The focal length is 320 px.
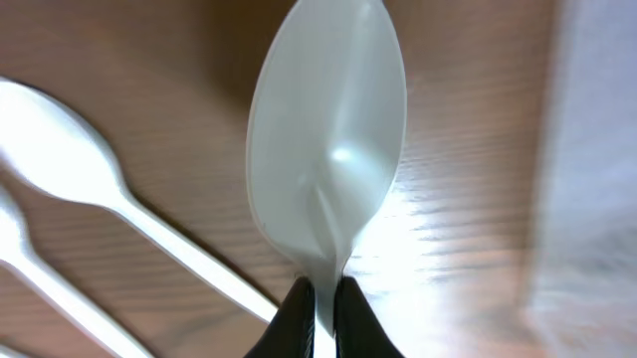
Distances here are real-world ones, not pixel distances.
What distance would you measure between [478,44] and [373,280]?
0.386ft

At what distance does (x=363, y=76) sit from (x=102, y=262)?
15.6 cm

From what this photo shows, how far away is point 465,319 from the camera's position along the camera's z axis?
0.589 ft

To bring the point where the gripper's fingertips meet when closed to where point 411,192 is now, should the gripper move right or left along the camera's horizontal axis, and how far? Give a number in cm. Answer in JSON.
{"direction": "right", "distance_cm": 4.2}

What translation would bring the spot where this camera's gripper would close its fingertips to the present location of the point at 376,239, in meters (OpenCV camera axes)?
(0.028, -0.005, 0.061)

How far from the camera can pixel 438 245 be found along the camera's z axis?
15.8 centimetres

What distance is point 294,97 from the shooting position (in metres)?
0.124

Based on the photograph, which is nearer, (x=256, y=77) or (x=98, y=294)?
(x=256, y=77)

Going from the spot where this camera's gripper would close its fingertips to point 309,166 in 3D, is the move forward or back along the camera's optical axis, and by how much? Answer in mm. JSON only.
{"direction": "forward", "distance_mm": 39}

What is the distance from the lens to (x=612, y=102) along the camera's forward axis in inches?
5.00

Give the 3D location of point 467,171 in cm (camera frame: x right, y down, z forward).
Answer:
(6.4, -0.4, 14.1)

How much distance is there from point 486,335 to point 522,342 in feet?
0.076

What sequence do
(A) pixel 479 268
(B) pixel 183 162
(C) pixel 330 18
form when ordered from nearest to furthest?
(C) pixel 330 18, (B) pixel 183 162, (A) pixel 479 268

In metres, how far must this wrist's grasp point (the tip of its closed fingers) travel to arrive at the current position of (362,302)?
0.024

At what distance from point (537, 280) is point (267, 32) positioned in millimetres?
178

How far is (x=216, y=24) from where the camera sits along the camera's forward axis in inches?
4.60

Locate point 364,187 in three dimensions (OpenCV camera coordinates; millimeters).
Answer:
(19, 3, 139)

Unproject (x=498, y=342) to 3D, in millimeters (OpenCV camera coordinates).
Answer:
(104, 95, 187)

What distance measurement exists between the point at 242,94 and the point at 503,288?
0.533ft

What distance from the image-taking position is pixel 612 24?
0.115m

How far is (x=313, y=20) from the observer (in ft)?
0.376

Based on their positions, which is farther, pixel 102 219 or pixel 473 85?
pixel 102 219

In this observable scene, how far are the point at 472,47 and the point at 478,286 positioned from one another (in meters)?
0.120

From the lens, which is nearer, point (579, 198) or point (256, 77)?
point (256, 77)

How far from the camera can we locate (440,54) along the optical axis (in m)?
0.121

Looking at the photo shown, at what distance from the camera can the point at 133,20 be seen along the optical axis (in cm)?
11.6

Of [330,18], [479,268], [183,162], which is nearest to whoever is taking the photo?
[330,18]
